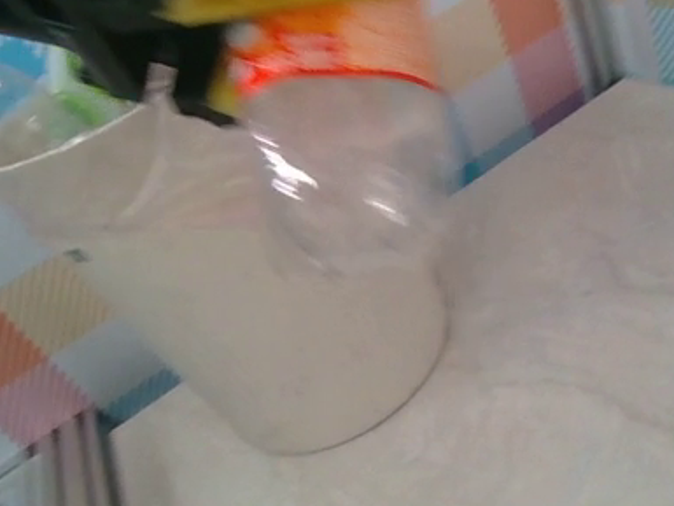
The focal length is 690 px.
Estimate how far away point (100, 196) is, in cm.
38.4
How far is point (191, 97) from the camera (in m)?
0.225
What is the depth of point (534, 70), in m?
0.836
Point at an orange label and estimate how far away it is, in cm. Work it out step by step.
Pixel: (379, 35)
Endpoints: (232, 48), (429, 37)
Size in pixels = √((429 - 232)² + (48 - 37)²) = 197 px
True size ≈ 5.5 cm
Depth = focal length · true size / size in pixels = 690 · 5.5 / 197 = 19.3 cm
